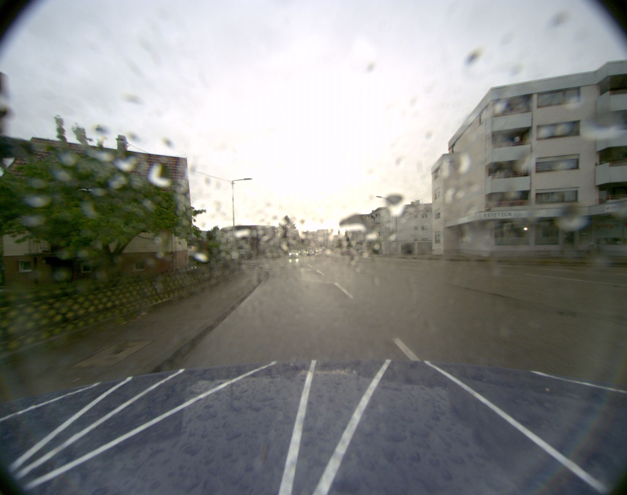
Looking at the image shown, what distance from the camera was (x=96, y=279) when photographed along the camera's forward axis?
41.4 ft

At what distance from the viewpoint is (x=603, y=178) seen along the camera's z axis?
1752cm

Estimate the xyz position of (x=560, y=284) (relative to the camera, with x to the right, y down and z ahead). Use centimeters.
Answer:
(879, 122, 788)

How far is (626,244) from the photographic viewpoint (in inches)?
633

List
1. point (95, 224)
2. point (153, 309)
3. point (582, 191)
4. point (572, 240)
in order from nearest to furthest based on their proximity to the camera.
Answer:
point (153, 309)
point (95, 224)
point (582, 191)
point (572, 240)

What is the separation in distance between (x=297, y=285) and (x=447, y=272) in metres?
8.26

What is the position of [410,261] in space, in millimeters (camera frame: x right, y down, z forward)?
(8745, 1064, 20078)

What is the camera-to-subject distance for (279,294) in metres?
8.04

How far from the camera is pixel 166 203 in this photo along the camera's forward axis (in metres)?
9.89

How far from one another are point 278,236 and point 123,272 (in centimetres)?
4970

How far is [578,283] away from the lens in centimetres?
793

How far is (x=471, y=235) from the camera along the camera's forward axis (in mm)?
24156

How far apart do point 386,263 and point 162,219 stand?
16663 millimetres

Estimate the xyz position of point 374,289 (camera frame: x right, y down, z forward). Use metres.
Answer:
(2.24, 1.48, 8.30)

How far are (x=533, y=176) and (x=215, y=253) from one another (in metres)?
27.2

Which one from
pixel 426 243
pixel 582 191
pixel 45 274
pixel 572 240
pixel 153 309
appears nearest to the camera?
pixel 153 309

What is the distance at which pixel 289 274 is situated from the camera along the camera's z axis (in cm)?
1425

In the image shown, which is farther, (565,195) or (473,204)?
(473,204)

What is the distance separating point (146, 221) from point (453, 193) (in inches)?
1207

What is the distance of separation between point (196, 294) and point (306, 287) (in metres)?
4.07

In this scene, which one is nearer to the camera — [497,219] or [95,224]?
[95,224]

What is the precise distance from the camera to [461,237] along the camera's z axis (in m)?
26.7

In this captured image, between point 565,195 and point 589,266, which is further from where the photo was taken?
point 565,195
